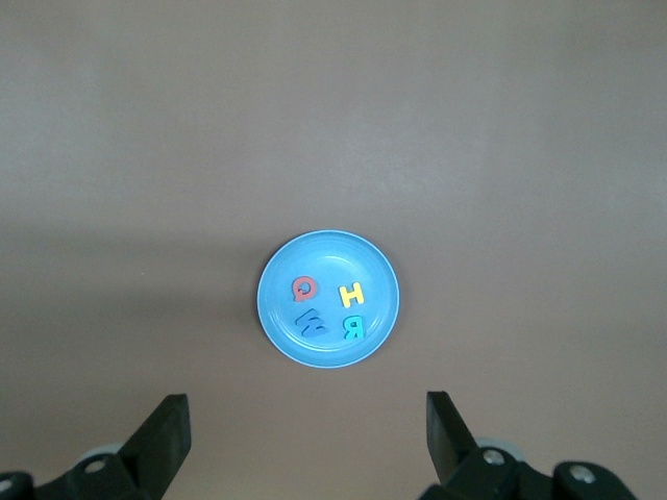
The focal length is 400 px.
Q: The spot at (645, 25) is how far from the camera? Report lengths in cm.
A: 55.3 cm.
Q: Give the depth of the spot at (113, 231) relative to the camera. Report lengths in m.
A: 0.550 m.
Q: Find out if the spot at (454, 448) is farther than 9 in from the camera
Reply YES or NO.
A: NO.
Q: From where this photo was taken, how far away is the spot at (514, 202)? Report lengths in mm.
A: 576 mm.
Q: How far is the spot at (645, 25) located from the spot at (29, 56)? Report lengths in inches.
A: 32.5 in.
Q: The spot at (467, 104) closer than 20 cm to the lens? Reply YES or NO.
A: NO.
